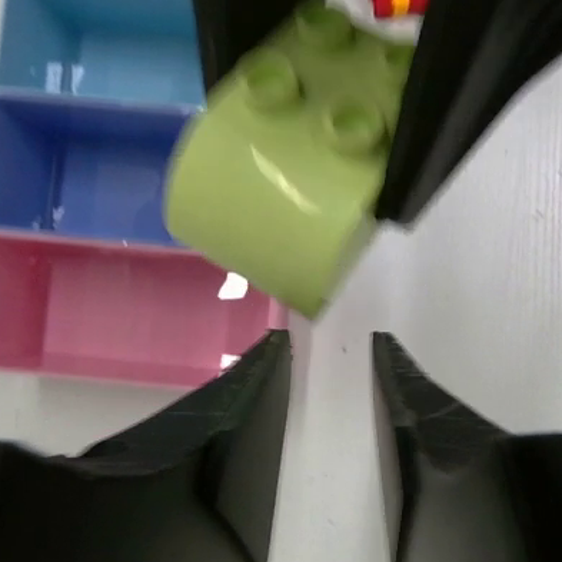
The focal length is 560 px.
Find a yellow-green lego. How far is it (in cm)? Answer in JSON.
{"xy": [276, 173], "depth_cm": 8.5}
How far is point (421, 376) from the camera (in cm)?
10.7
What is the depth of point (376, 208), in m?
0.090
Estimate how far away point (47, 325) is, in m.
0.356
